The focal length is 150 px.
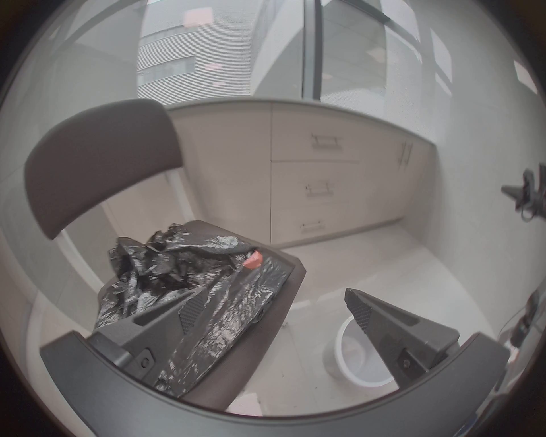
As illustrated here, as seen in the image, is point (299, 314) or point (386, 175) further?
point (386, 175)

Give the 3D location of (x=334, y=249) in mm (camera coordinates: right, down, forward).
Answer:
(404, 204, 914)

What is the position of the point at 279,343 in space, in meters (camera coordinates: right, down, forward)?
(0.027, 0.505, 0.479)

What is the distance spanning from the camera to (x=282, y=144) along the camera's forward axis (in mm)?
514

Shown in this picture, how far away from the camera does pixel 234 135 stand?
45.7 centimetres

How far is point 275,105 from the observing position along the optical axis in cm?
42.8

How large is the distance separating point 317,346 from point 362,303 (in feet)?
2.03

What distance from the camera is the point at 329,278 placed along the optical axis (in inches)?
28.96

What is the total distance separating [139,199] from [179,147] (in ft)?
1.15

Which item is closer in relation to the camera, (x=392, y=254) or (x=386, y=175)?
(x=386, y=175)

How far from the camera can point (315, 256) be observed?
87.3cm

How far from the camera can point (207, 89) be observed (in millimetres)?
686

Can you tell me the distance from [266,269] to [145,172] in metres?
0.35

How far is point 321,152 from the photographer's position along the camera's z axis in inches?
22.24

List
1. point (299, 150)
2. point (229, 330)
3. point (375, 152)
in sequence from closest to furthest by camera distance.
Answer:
point (229, 330), point (299, 150), point (375, 152)

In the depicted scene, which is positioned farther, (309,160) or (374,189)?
(374,189)

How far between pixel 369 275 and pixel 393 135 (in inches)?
31.15

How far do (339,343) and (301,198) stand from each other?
57.0cm

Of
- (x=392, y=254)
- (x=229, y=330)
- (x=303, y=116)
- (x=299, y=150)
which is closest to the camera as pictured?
(x=229, y=330)

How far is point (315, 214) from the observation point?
0.75 m

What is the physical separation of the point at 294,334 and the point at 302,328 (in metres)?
0.04

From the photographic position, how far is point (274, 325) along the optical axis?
0.645 ft

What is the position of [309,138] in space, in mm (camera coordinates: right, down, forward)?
(141, -311, 522)
